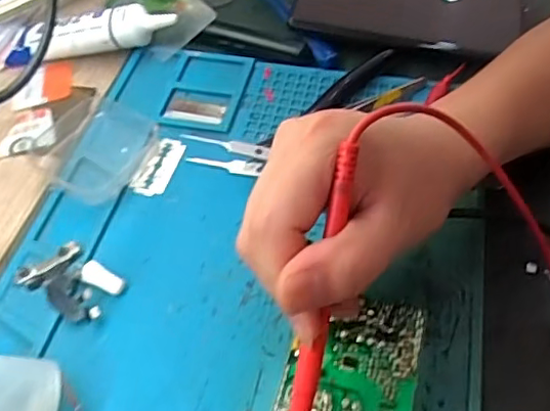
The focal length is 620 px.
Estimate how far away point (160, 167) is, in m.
0.372
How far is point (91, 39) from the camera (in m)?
0.429
